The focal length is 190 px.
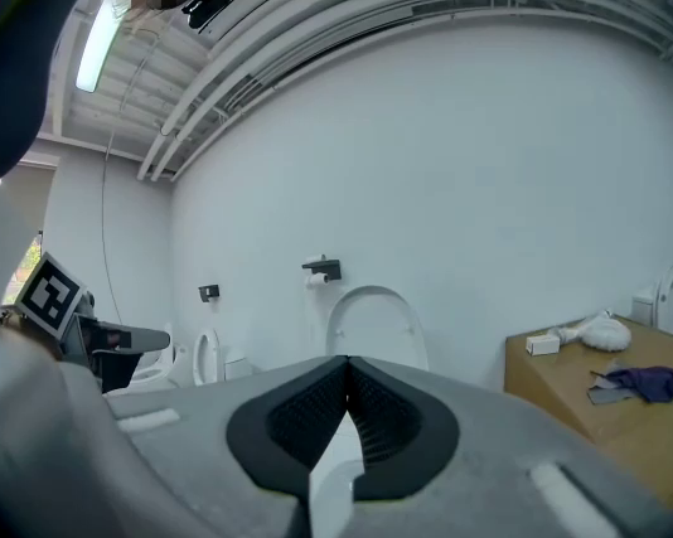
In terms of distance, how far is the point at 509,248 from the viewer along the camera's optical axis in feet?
1.947

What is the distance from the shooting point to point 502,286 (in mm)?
613

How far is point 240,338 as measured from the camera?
133.1 centimetres

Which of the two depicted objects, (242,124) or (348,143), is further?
(242,124)

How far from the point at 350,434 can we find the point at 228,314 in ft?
4.018

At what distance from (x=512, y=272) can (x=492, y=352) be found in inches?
13.71

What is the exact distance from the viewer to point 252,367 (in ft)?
4.227

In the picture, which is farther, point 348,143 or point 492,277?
point 348,143

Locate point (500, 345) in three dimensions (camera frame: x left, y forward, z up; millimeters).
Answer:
(-684, 610, -332)

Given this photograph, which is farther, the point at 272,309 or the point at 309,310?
the point at 272,309

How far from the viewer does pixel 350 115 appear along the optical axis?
0.887 meters

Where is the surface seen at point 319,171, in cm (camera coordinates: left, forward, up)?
(9.9, 98.0, 52.9)

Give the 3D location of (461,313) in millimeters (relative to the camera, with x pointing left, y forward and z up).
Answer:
(-518, 691, -187)

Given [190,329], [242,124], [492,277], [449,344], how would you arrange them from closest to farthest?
[492,277]
[449,344]
[242,124]
[190,329]

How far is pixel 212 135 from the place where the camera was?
4.604 feet

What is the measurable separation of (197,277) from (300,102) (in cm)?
169.7

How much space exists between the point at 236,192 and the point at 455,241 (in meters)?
1.466

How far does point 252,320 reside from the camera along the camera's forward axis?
1251 mm

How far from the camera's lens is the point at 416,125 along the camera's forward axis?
73.8 centimetres

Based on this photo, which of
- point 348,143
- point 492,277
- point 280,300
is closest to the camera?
point 492,277

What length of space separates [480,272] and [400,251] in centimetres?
35.3

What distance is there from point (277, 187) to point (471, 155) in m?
1.062

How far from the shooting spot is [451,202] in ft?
2.281
